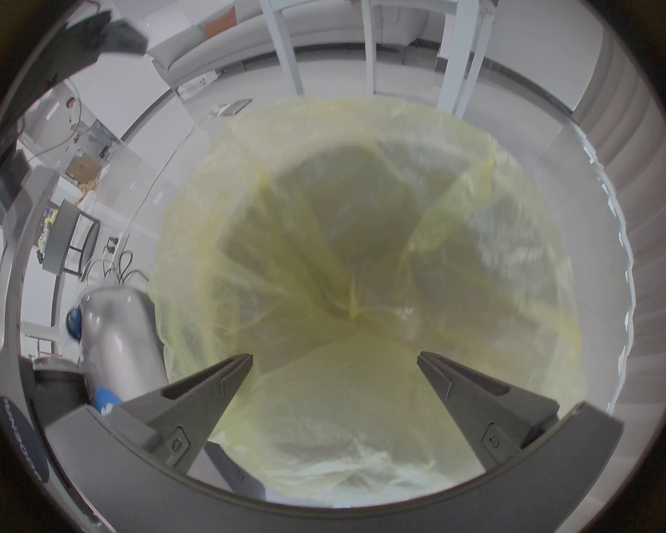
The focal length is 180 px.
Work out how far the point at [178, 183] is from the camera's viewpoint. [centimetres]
The camera is 51 cm from the point at [178, 183].

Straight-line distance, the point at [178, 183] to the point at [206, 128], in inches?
14 in

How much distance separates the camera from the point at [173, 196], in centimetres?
About 49 cm from the camera.

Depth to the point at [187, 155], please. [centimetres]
Its depth is about 56 cm.

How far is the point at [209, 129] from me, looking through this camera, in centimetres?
59 cm from the camera.

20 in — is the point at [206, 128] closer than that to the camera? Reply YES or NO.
NO

